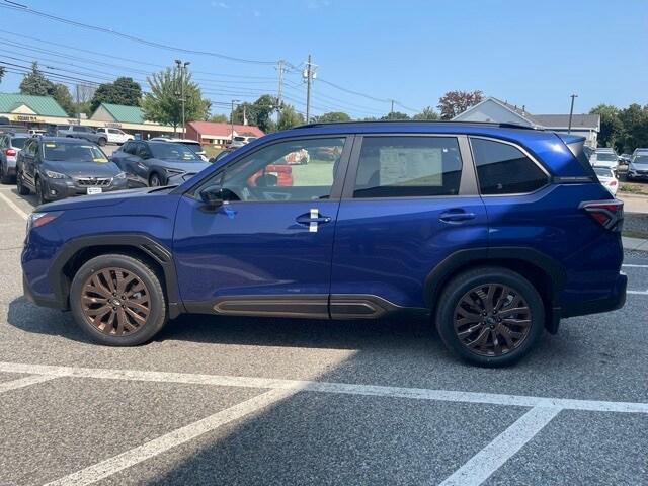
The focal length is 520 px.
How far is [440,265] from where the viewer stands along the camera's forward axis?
383 centimetres

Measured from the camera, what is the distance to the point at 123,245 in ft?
13.8

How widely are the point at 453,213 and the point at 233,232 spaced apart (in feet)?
5.35

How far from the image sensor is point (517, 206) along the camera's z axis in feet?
12.5

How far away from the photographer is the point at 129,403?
11.1 ft

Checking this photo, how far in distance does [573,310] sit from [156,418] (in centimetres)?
303

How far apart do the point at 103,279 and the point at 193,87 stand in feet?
176

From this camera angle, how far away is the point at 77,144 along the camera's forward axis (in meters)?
12.7

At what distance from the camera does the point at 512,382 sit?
12.4 feet

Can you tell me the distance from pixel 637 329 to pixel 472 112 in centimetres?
6598

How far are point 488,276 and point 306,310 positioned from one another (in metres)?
1.38

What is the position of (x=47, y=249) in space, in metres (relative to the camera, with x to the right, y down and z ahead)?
(-2.24, 0.05, 4.23)

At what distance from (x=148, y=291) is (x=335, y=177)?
1.73m

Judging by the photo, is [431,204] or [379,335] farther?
[379,335]

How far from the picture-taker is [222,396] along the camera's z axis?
3494 millimetres

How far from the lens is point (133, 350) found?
13.9 ft

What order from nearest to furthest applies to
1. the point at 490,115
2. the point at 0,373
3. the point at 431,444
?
the point at 431,444 → the point at 0,373 → the point at 490,115

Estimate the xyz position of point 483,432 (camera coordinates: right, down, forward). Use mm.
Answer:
(942, 1122, 3094)

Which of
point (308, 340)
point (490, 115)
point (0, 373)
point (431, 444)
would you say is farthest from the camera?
point (490, 115)

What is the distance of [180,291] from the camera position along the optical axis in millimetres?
4113

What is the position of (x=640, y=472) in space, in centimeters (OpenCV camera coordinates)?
(165, 120, 273)

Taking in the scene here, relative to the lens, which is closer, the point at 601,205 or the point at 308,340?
the point at 601,205

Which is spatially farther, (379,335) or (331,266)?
(379,335)
